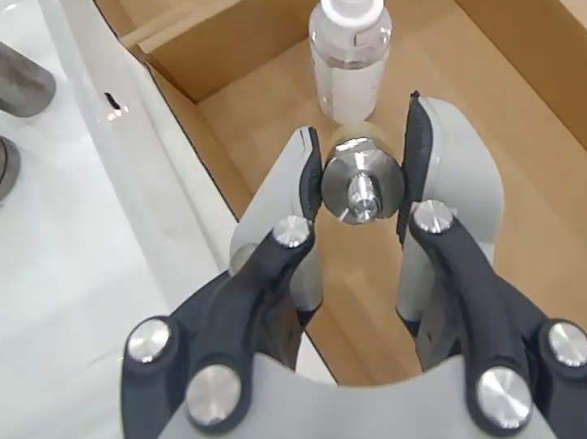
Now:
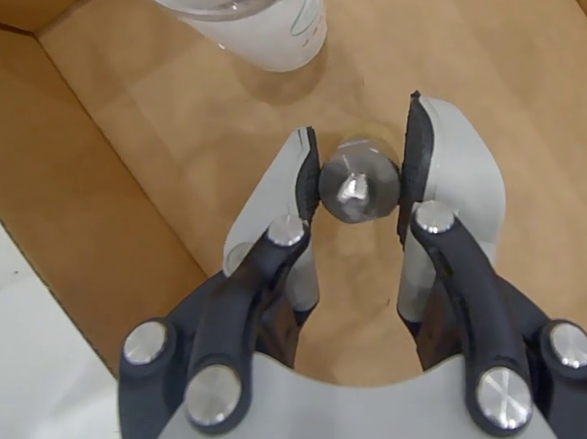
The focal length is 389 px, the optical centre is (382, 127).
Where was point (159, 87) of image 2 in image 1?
[271, 135]
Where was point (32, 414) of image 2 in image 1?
hidden
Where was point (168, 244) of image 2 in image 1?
hidden
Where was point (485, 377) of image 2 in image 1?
on the gripper
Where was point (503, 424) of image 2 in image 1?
on the gripper
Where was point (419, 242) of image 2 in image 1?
on the gripper
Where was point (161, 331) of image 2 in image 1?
on the gripper
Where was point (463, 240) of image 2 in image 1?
on the gripper
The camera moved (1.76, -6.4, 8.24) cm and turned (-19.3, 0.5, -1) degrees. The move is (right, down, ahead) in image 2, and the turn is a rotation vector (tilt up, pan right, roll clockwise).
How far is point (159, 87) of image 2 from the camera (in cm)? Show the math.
In image 1: (271, 135)
Lens distortion: small
Corrected for the turn = (271, 135) rotated by (19.3, -0.5, 1) degrees = (262, -3)
Parallax in x = 262 - 159 = 103 px
Pixels from centre = 262 - 382 = -120 px
Depth = (focal length × move right - pixels from centre × move ahead) / parallax = (389 × 1.76 - (-120) × 8.24) / 103 = (684.64 - (-988.8)) / 103 = 1673.44 / 103 = 16.2 cm
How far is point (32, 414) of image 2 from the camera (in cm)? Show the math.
In image 1: hidden, so can't triangulate
Depth by eye ≈ 16.2 cm
